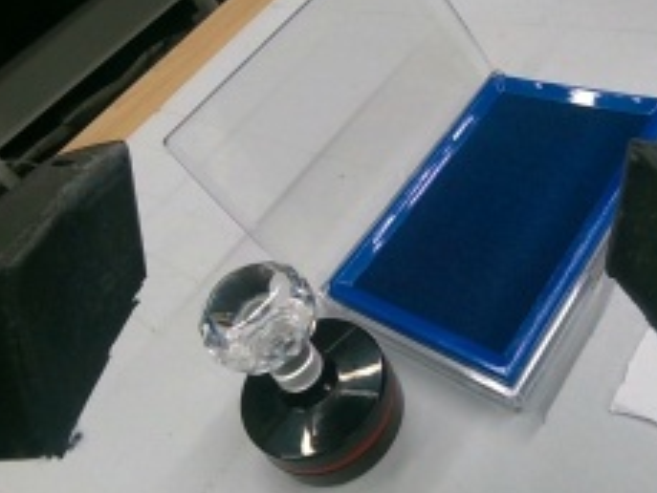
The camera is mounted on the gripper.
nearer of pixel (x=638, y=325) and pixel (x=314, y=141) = Pixel (x=638, y=325).
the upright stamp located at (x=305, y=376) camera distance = 19.9 cm.
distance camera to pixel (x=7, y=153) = 161.2 cm.
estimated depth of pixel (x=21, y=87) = 157.7 cm.
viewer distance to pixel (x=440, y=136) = 28.1 cm.
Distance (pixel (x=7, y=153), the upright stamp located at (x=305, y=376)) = 165.7 cm.
